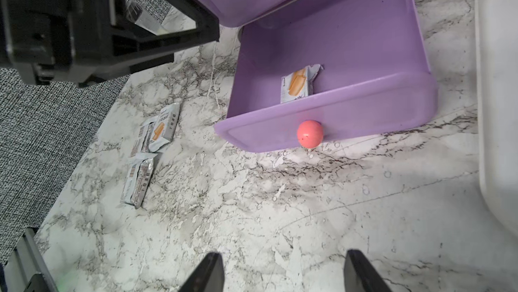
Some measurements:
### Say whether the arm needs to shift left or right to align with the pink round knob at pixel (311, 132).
right

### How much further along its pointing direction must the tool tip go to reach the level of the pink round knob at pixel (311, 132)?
around 12.0 centimeters

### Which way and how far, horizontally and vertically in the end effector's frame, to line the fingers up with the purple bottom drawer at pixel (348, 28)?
right by 7.8 centimeters; up by 6.5 centimeters

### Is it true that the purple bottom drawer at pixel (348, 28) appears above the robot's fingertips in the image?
yes

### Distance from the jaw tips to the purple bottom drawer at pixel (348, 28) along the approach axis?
around 24.6 centimeters

